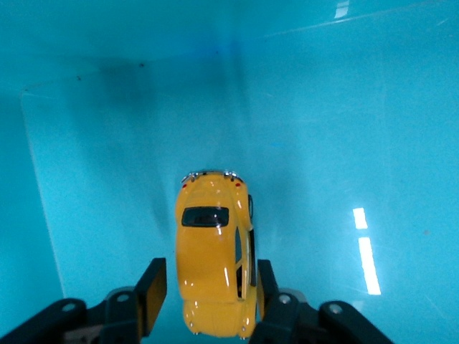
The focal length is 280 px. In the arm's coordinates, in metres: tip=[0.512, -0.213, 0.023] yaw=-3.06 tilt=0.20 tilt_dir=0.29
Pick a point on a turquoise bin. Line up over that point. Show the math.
Turquoise bin: pixel (325, 99)
Where the gripper would land: (212, 274)
Offset right in the picture ≈ 0.064 m
Offset up in the picture ≈ 0.100 m
Picture right, in the arm's axes = (cos(yaw), sin(yaw)) = (cos(-3.06), sin(-3.06)) = (-0.997, -0.082)
Picture up, in the arm's axes = (-sin(yaw), cos(yaw)) = (0.082, -0.997)
Move = offset right × picture right + offset up × picture up = 0.064 × (-0.997, -0.082) + 0.100 × (0.082, -0.997) = (-0.056, -0.105) m
Goal = tip + move = (0.512, -0.213) + (-0.056, -0.105) = (0.456, -0.318) m
Distance to move = √((-0.056)² + (-0.105)²) = 0.119 m
Lined up before the move (within 0.02 m)? 0.119 ≥ 0.02, so no
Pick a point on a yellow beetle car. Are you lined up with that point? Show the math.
Yellow beetle car: pixel (214, 207)
Where the gripper would land: (212, 274)
Offset right in the picture ≈ 0.005 m
Offset up in the picture ≈ 0.044 m
Picture right, in the arm's axes = (cos(yaw), sin(yaw)) = (cos(-3.06), sin(-3.06)) = (-0.997, -0.082)
Picture up, in the arm's axes = (-sin(yaw), cos(yaw)) = (0.082, -0.997)
Move = offset right × picture right + offset up × picture up = 0.005 × (-0.997, -0.082) + 0.044 × (0.082, -0.997) = (-0.001, -0.044) m
Goal = tip + move = (0.512, -0.213) + (-0.001, -0.044) = (0.511, -0.257) m
Distance to move = √((-0.001)² + (-0.044)²) = 0.044 m
Lined up (within 0.02 m)? 0.044 ≥ 0.02, so no
